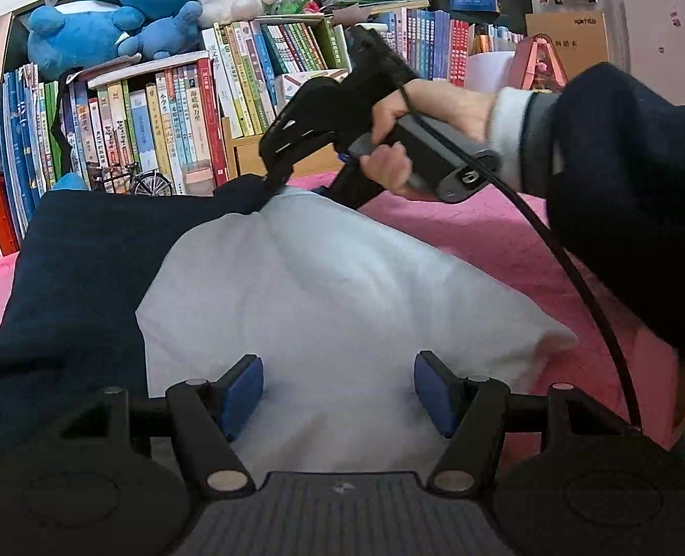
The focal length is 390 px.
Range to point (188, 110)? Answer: Looking through the camera, point (188, 110) is about 515 mm away.
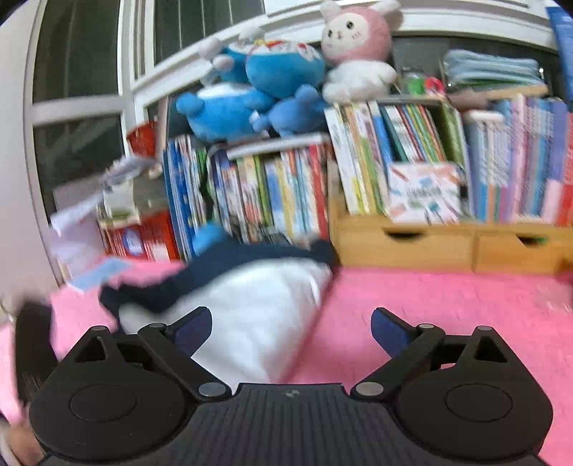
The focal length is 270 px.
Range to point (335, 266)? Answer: Looking through the camera, point (335, 266) is about 453 mm away.
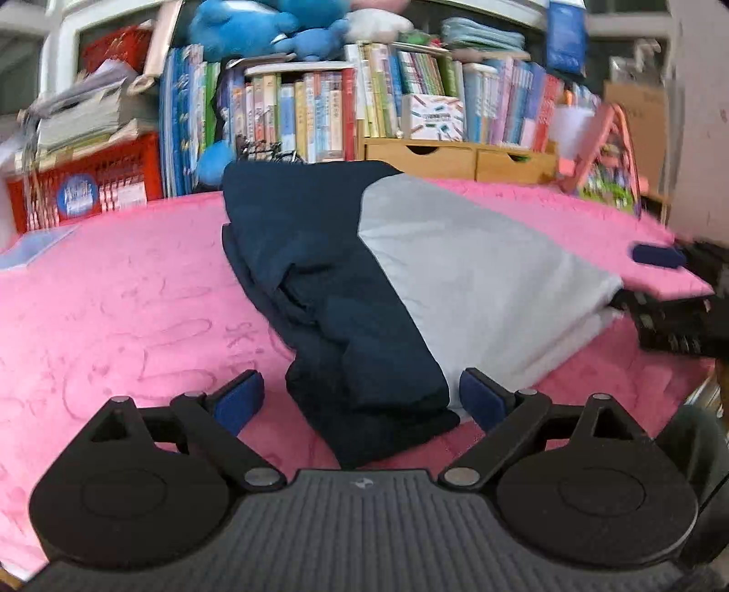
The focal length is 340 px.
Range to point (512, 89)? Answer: Looking through the camera, point (512, 89) is about 605 mm away.
